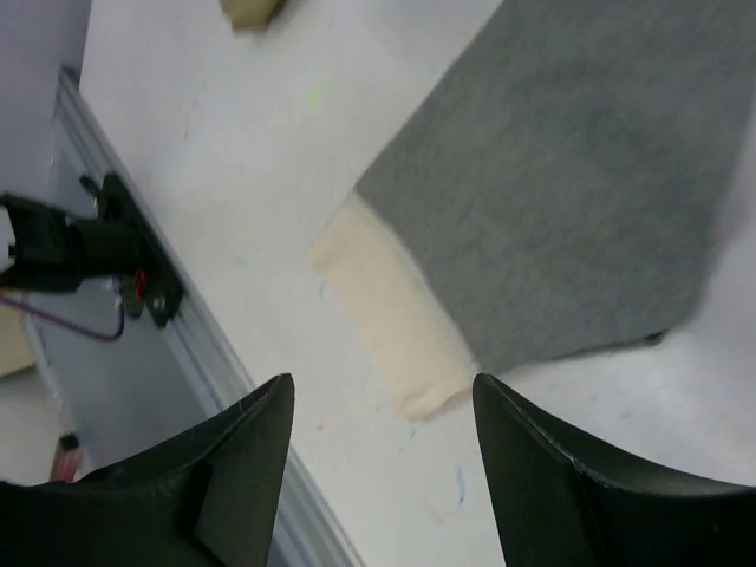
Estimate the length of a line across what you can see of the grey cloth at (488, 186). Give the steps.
Actual size ≈ 20.1 cm
Endpoints: (357, 186), (728, 186)
Size in pixels = 728 − 357 = 371 px
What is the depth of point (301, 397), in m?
0.385
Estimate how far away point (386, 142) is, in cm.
28.9
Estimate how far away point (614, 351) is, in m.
0.223
